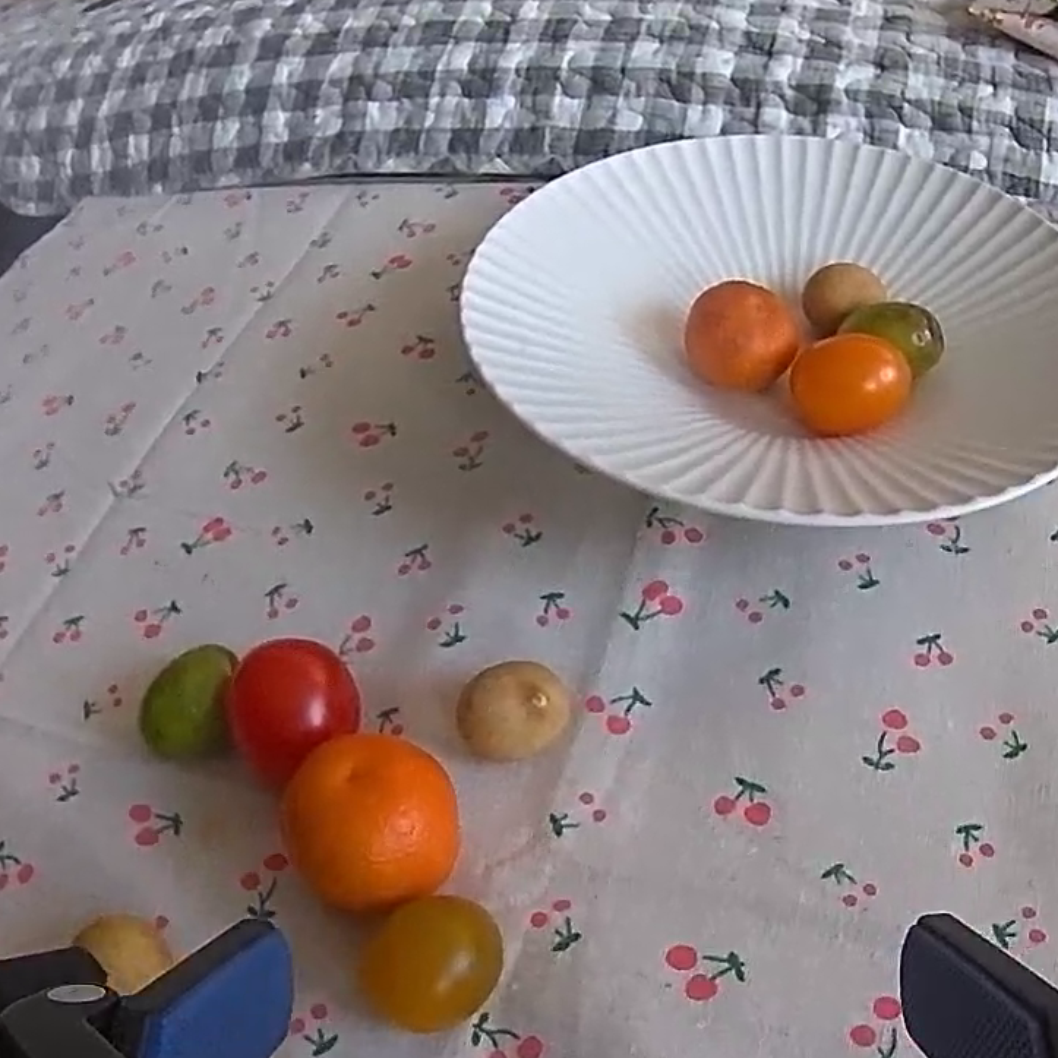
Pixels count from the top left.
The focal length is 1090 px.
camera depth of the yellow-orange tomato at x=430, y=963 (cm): 23
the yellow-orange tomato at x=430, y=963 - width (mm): 33
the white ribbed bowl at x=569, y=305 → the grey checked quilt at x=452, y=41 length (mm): 227
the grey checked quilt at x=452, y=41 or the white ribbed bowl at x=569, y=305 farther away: grey checked quilt
